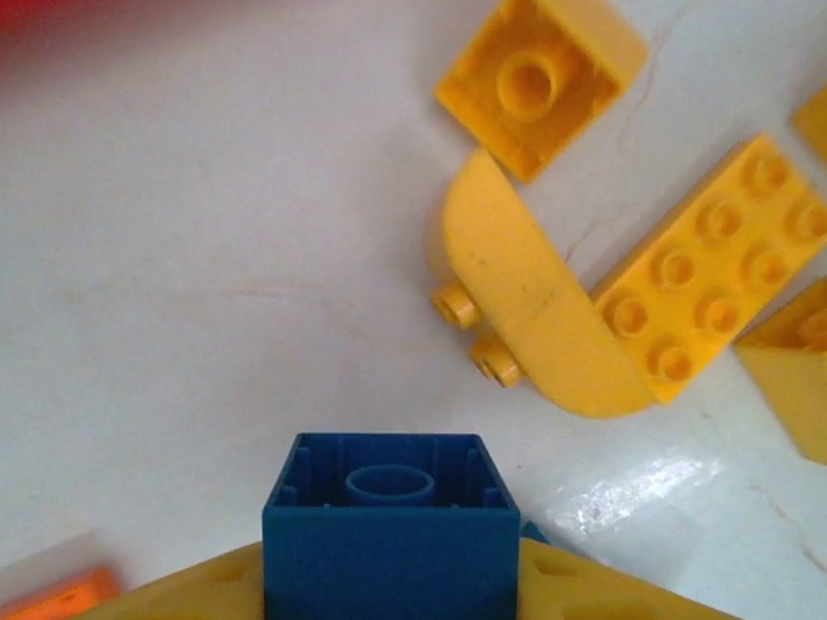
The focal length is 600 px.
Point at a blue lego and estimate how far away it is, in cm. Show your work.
Pixel: (391, 530)
Opposite edges: (264, 575), (516, 575)
Size in the image = 516 - 264 = 252 px
Actual size ≈ 3.1 cm
Depth = focal length × actual size / size in the image = 600 × 3.1 / 252 = 7.4 cm
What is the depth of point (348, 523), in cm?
7.2
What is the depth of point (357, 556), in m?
0.073
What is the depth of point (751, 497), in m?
0.159
